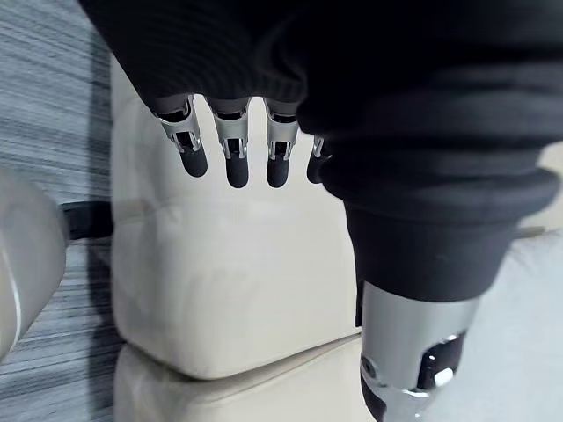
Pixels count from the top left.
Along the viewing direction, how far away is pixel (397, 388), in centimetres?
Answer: around 7.5 cm
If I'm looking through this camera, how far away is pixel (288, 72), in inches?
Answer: around 2.6 in
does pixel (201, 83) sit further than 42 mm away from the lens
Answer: yes
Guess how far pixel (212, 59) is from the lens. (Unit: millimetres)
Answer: around 67 mm
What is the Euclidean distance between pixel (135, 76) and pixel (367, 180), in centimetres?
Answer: around 7.4 cm
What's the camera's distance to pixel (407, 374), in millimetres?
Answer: around 72 mm
